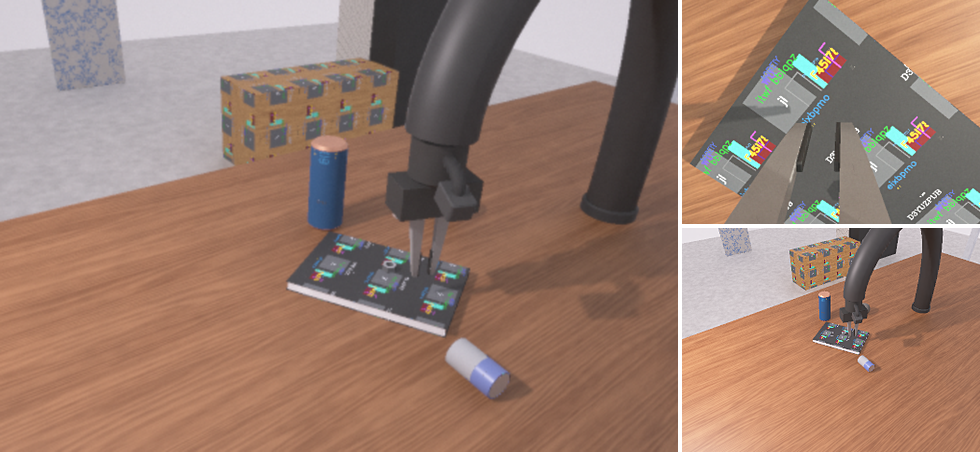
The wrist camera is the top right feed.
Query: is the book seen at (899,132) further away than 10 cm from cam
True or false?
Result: True.
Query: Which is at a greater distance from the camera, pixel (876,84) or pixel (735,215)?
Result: Pixel (876,84).
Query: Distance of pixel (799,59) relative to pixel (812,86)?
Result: ~1.8 cm.
